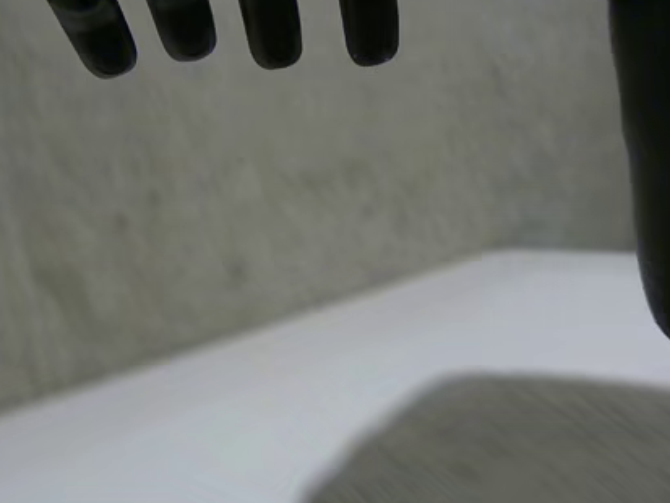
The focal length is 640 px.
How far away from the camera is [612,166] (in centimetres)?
116.8

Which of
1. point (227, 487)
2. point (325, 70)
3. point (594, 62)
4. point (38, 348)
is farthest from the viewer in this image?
point (594, 62)

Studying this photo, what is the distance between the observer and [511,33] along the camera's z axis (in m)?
0.985

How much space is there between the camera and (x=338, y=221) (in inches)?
31.79

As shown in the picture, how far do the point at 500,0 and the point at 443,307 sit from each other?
1.787 feet

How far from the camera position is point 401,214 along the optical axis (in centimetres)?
87.0

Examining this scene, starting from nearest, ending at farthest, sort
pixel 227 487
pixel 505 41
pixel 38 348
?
pixel 227 487 < pixel 38 348 < pixel 505 41

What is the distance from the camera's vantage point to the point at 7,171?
0.591 m

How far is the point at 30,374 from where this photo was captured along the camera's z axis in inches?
23.92

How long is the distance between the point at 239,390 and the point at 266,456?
0.460ft

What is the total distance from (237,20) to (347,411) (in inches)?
18.47

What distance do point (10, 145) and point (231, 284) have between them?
25.8cm

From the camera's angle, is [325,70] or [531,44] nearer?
[325,70]

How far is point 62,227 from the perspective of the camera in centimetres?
61.9

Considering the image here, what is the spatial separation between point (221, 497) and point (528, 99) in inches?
33.13

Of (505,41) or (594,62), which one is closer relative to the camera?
(505,41)

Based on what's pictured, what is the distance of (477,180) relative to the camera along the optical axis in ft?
3.147

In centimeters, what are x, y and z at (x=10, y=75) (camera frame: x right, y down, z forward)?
(-29.1, -15.9, 59.0)

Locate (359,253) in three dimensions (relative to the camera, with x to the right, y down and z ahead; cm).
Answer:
(3.3, 0.3, 83.0)

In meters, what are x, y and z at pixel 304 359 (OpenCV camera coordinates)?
(-0.028, 0.101, 0.604)

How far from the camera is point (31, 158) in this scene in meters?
0.602

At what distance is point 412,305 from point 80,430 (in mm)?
370

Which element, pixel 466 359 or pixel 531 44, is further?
pixel 531 44
